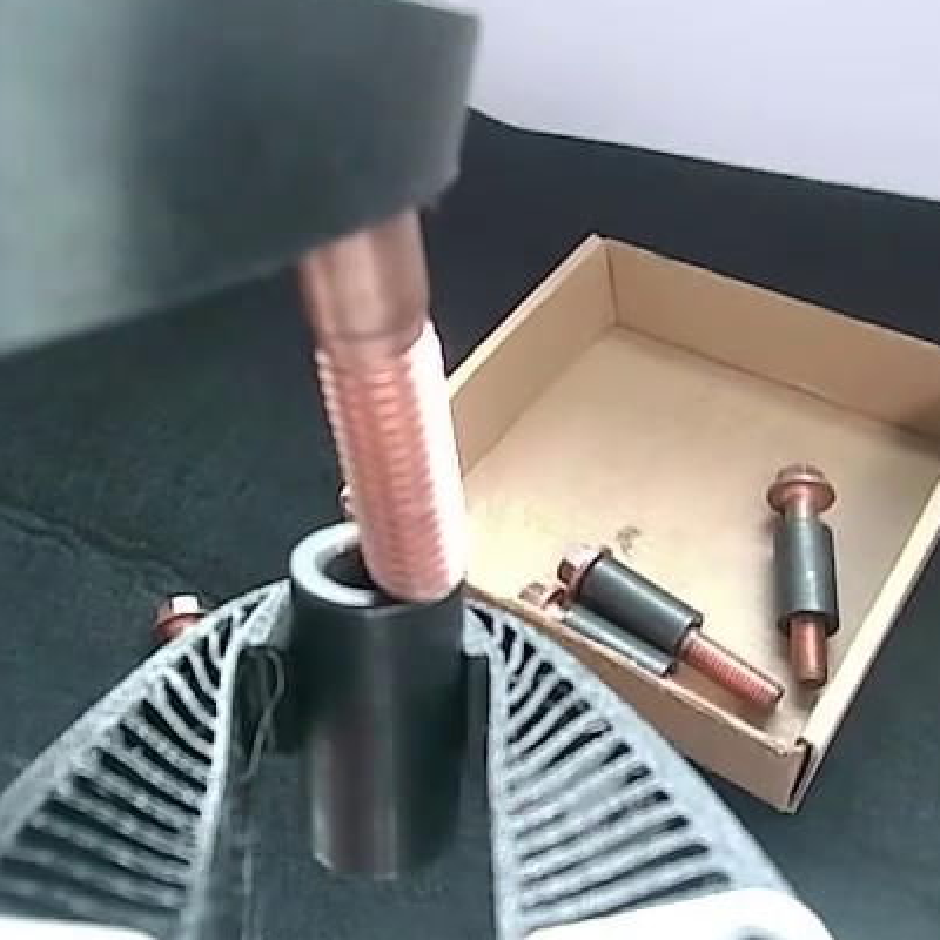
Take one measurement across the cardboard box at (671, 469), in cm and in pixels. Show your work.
Physical size ≈ 15.7 cm
Edges: (465, 359), (905, 593)
Size in pixels = √((905 − 465)² + (593 − 359)²) = 498 px
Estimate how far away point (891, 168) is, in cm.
45.3
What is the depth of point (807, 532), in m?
0.328
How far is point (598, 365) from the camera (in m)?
0.416
